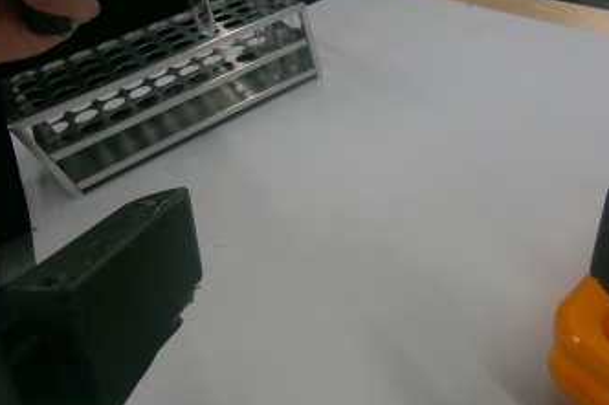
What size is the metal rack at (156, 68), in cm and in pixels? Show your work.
Actual span ≈ 24.1 cm
Edge pixels: (24, 144), (311, 36)
Span in the image = √((311 − 24)² + (144 − 36)²) = 307 px
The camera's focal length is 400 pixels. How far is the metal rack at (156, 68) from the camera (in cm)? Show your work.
Depth = focal length × actual span ÷ span in the image = 400 × 24.1 ÷ 307 = 31.4 cm
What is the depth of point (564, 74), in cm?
33.7
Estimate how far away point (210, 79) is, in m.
0.341
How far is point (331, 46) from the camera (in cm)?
44.7
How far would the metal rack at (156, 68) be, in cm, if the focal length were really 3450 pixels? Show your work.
Depth = focal length × actual span ÷ span in the image = 3450 × 24.1 ÷ 307 = 270.8 cm
